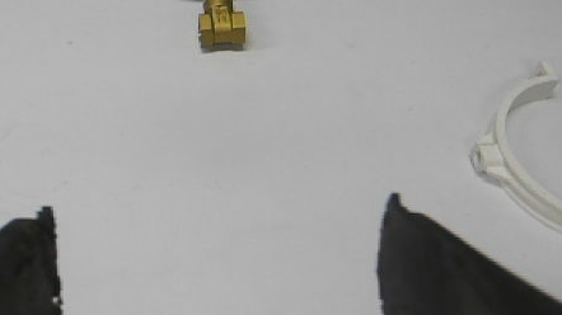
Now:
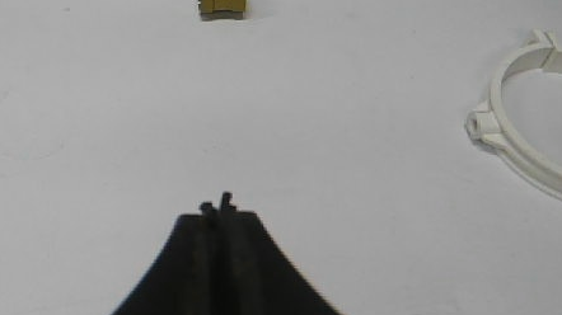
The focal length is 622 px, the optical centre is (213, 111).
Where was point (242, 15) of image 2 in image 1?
[242, 47]
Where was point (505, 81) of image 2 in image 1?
[511, 113]
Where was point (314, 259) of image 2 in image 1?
[318, 298]
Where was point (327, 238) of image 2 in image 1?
[330, 276]
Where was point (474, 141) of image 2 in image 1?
[479, 173]
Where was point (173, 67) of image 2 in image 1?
[175, 101]
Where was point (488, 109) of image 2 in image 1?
[493, 142]
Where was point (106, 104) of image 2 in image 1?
[109, 140]
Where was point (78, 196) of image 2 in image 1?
[81, 235]
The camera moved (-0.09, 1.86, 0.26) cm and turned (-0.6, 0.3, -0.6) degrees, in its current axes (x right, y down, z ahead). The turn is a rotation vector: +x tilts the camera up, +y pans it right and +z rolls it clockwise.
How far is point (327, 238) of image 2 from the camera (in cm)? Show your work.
Match in image 1: (330, 276)
Lens distortion: small
With the camera's turn undone = (330, 276) rotated by (0.6, -0.3, 0.6) degrees = (325, 270)
Parallax in y = 270 - 238 = 32 px
Pixels from centre = 270 - 111 = 159 px
Depth = (focal length * move down - pixels from centre * move ahead) / parallax = (622 * 1.86 - 159 * 0.26) / 32 = (1156.92 - 41.34) / 32 = 1115.58 / 32 = 34.9 cm
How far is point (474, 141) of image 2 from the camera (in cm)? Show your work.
Match in image 1: (479, 173)
Lens distortion: small
With the camera's turn undone = (479, 173) rotated by (0.6, -0.3, 0.6) degrees = (474, 169)
Parallax in y = 169 - 141 = 28 px
Pixels from centre = 169 - 111 = 58 px
Depth = (focal length * move down - pixels from centre * move ahead) / parallax = (622 * 1.86 - 58 * 0.26) / 28 = (1156.92 - 15.08) / 28 = 1141.84 / 28 = 40.8 cm
